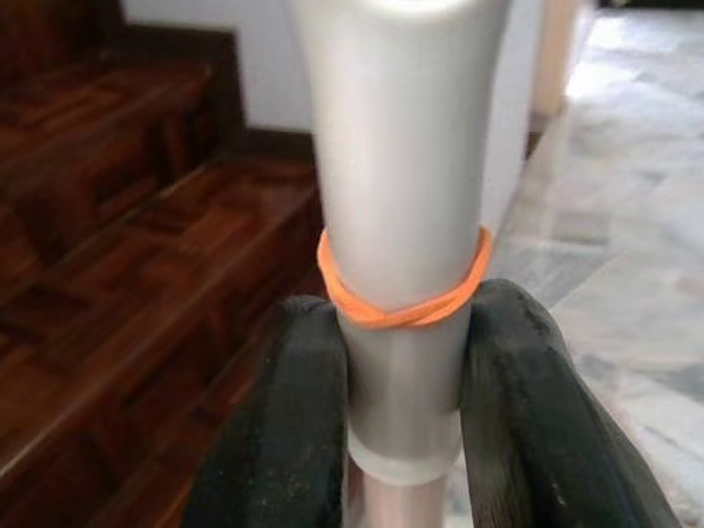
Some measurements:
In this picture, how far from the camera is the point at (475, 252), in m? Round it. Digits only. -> 0.07
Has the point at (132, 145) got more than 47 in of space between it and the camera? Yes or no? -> No.
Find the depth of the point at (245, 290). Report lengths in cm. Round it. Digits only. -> 86
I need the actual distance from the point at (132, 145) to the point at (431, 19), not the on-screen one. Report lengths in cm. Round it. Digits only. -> 92
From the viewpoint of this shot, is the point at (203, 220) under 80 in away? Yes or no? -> Yes.
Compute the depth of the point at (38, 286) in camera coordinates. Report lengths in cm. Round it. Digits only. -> 81
